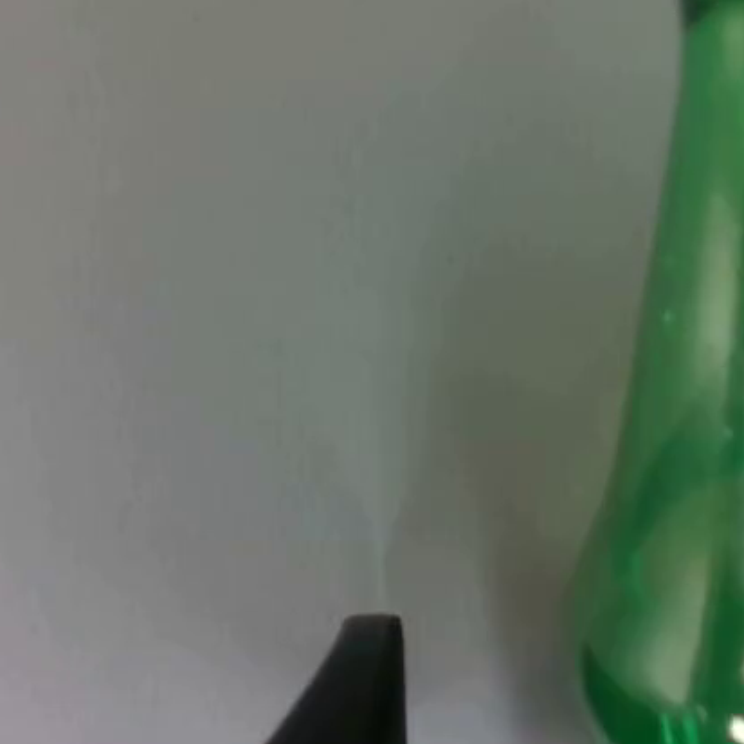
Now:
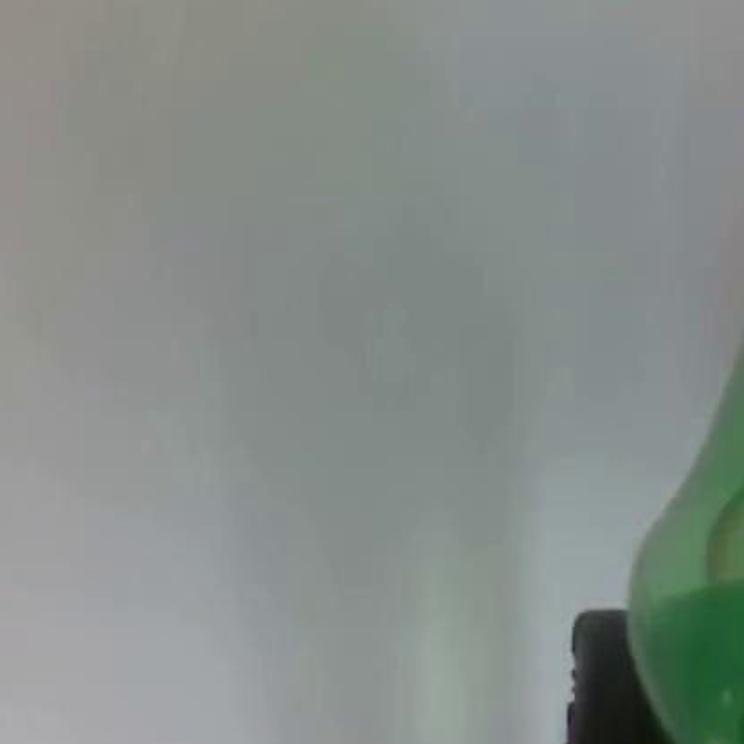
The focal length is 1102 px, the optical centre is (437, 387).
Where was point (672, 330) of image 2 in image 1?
out of view
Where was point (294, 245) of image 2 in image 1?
out of view
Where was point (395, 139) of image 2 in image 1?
out of view
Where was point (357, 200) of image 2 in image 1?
out of view
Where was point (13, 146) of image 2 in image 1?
out of view
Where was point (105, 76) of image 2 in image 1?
out of view
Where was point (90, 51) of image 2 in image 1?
out of view
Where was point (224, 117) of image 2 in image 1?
out of view
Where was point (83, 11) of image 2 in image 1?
out of view
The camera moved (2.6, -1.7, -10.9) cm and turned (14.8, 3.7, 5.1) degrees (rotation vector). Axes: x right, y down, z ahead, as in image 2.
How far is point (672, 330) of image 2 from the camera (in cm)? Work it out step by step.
Match in image 1: out of view, so can't triangulate
Estimated depth: about 24.1 cm
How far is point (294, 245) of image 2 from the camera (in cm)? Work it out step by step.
Match in image 1: out of view, so can't triangulate
Estimated depth: about 22.6 cm
